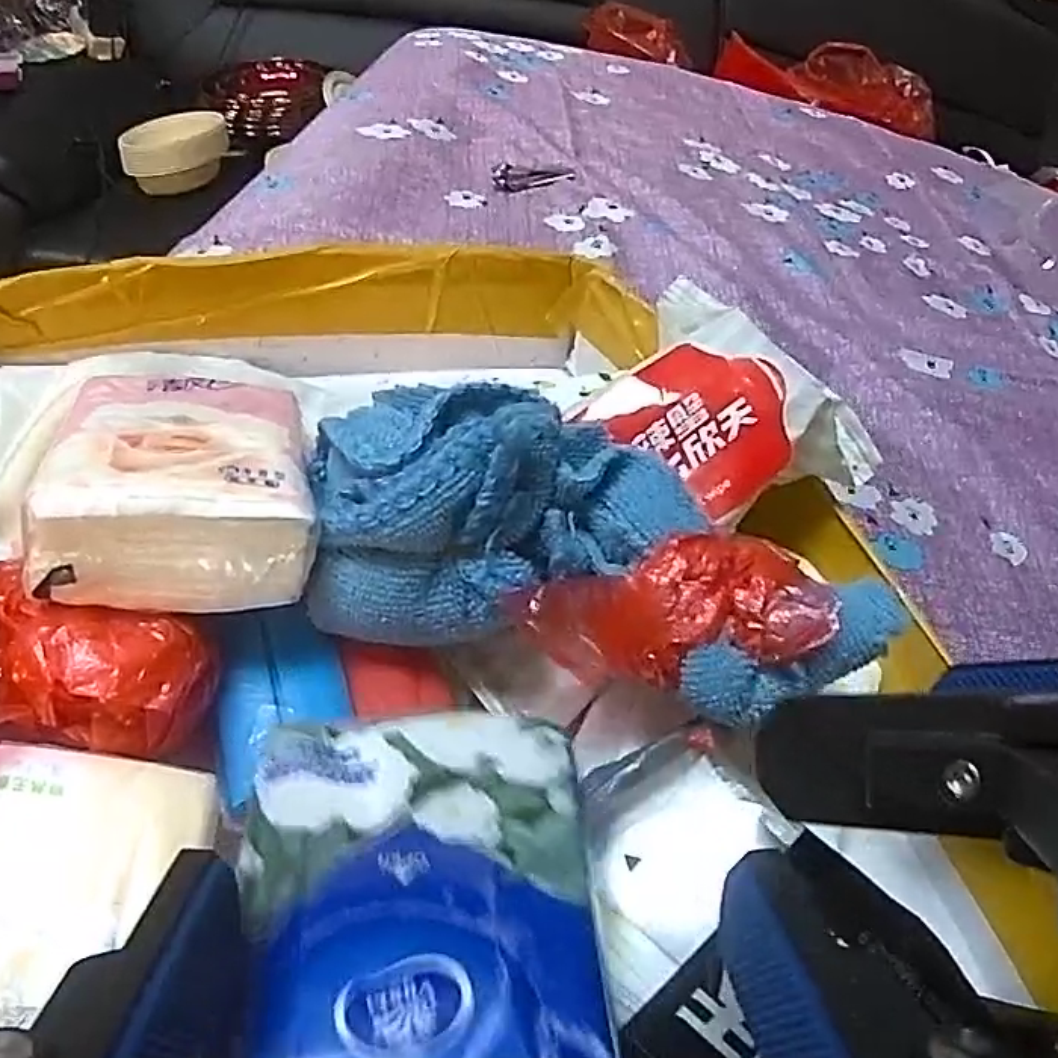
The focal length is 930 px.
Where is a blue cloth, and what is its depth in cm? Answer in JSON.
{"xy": [455, 501], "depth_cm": 17.1}
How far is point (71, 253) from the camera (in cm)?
99.7
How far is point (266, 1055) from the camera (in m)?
0.111
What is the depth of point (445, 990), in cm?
11.8
